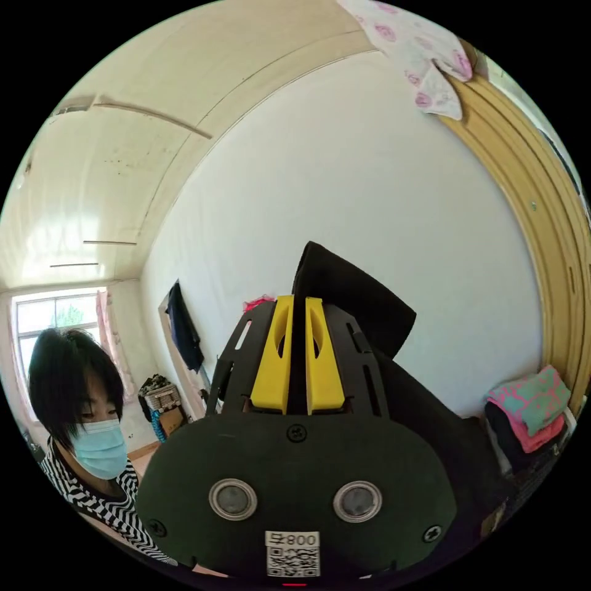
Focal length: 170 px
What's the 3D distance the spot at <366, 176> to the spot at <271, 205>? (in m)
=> About 0.621 m.
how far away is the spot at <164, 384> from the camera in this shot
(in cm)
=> Close to 256.7 cm.
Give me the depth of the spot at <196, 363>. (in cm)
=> Depth: 179.4 cm.
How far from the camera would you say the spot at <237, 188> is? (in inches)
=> About 46.9 in from the camera.
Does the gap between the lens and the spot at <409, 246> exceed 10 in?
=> yes
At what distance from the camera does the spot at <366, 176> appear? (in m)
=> Maybe 0.703 m.
